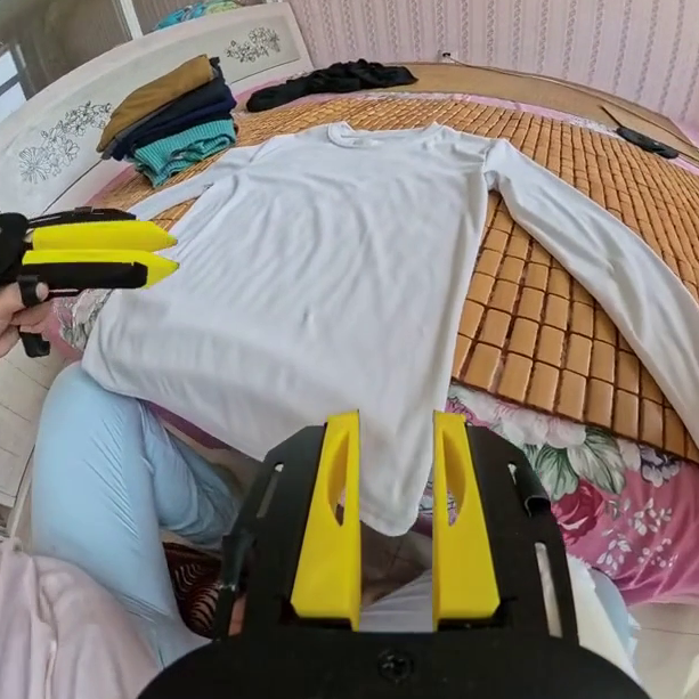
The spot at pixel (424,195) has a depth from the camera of 16.9 inches.
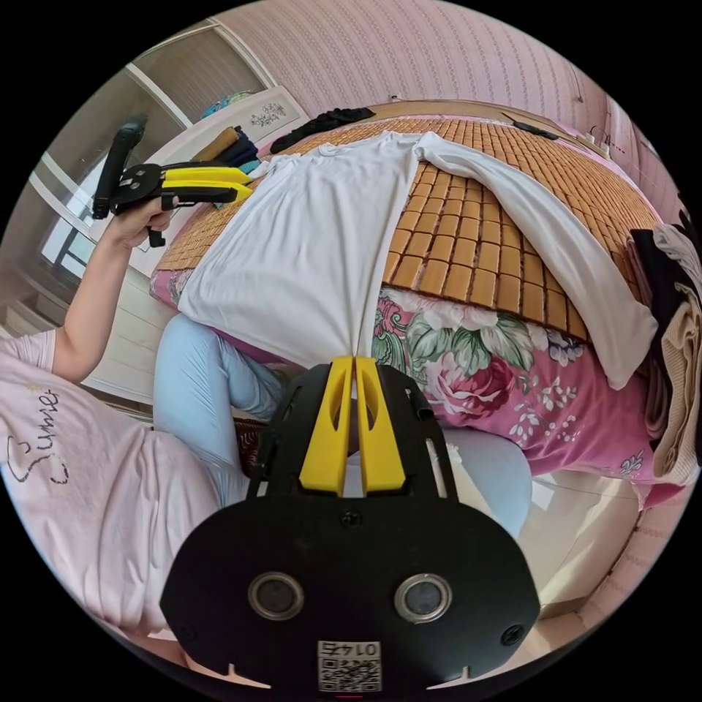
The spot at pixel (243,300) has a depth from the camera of 11.8 inches.
